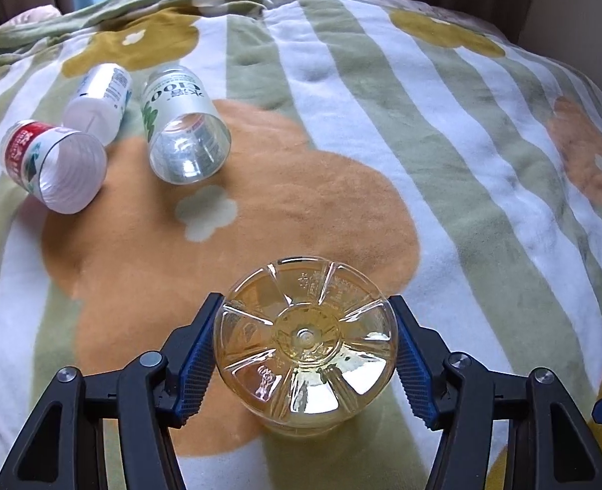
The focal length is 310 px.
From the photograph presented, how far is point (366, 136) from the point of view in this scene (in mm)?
264

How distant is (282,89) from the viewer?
306 mm

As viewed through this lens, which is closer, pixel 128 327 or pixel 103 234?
pixel 128 327

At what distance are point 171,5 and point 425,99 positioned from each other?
0.477 metres

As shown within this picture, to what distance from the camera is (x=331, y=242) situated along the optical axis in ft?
0.632

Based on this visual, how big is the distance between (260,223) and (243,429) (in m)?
0.125

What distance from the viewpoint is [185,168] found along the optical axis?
208mm

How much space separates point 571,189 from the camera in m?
0.265

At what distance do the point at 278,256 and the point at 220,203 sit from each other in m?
0.060

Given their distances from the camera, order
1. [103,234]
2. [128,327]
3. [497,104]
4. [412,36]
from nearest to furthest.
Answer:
[128,327]
[103,234]
[497,104]
[412,36]

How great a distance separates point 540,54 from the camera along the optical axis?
677 mm

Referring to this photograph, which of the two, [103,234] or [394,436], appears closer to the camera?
[394,436]

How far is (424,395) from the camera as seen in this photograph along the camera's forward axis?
7.1cm

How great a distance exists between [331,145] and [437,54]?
0.292 metres

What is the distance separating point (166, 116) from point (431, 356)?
206 millimetres

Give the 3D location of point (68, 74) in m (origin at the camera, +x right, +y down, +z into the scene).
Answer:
(-0.359, -0.252, 0.313)

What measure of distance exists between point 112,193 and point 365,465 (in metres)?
0.249

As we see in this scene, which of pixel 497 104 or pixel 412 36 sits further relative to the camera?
pixel 412 36

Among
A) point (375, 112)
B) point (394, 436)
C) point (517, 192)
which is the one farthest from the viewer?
point (375, 112)

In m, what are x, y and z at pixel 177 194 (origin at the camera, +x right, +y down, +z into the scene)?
(-0.091, -0.037, 0.212)

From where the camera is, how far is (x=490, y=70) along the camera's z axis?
1.164 feet

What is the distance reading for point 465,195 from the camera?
0.228 metres

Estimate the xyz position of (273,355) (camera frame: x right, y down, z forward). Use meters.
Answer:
(-0.009, 0.035, 0.094)
